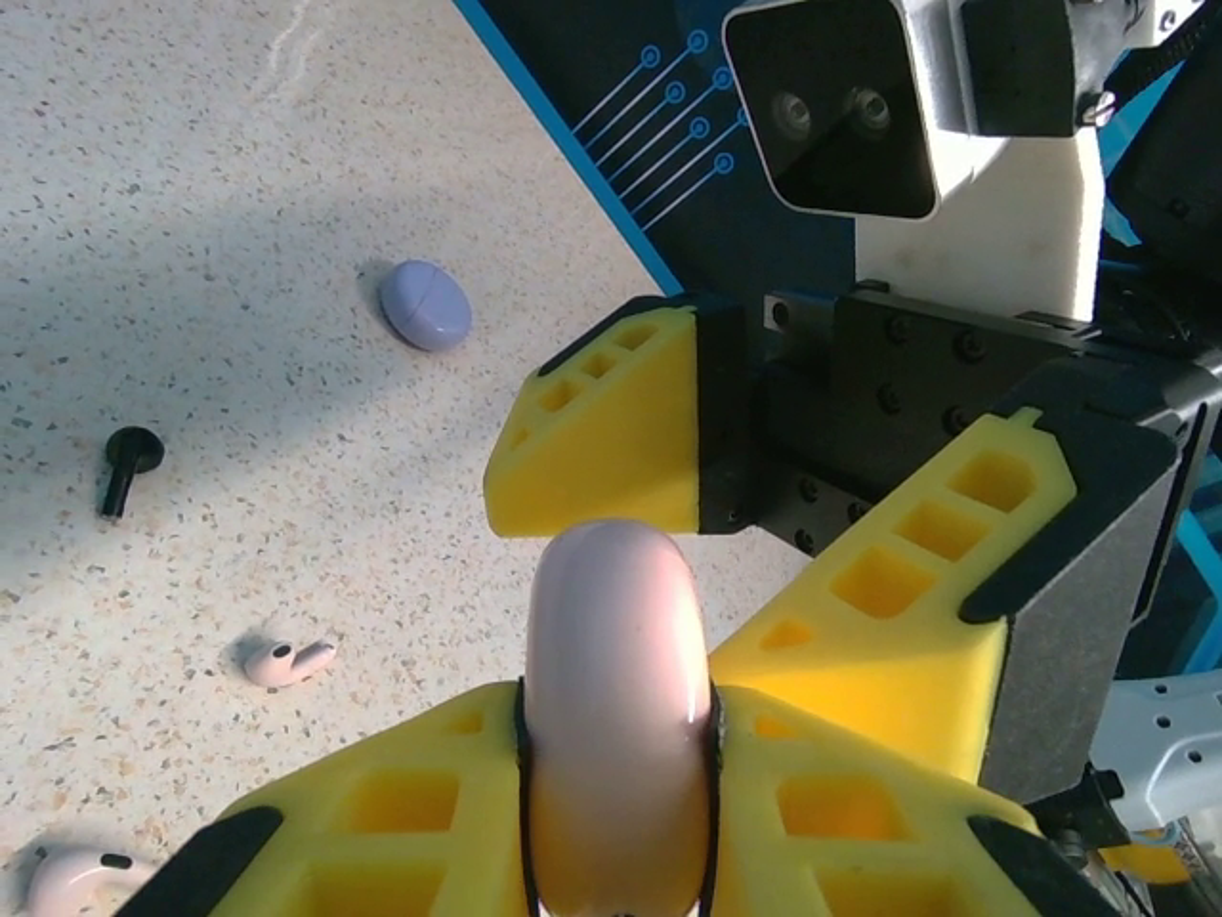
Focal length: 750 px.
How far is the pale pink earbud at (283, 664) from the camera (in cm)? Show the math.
Actual size: about 2.7 cm
Endpoints: (245, 664), (325, 664)
Size in the image = 325 - 245 = 80 px
Distance = focal length * actual size / size in the image = 750 * 2.7 / 80 = 25.3 cm
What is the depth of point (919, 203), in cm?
13.4
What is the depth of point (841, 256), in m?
0.644
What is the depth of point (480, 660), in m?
0.315
